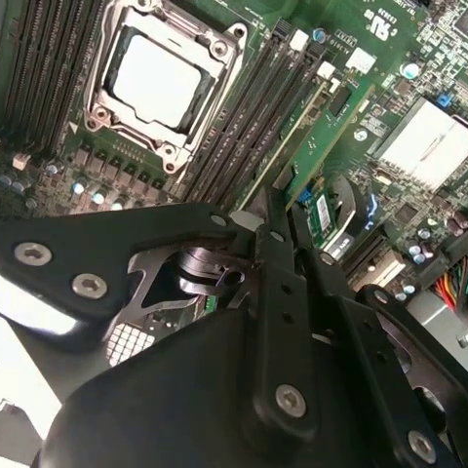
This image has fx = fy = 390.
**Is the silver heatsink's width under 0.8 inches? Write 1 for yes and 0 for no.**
0

